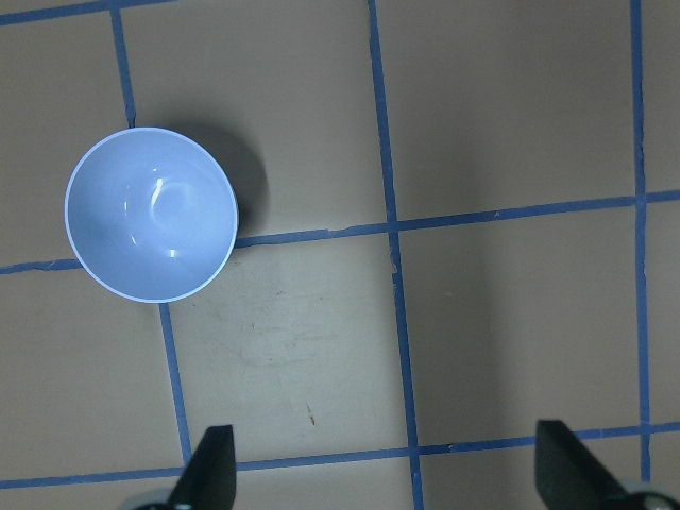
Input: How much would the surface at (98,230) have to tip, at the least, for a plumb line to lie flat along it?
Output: Roughly 26°.
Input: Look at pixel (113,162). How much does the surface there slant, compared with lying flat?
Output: Roughly 69°.
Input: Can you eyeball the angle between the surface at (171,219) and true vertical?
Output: Roughly 88°.
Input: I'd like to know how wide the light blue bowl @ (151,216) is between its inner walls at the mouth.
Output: Roughly 141 millimeters.
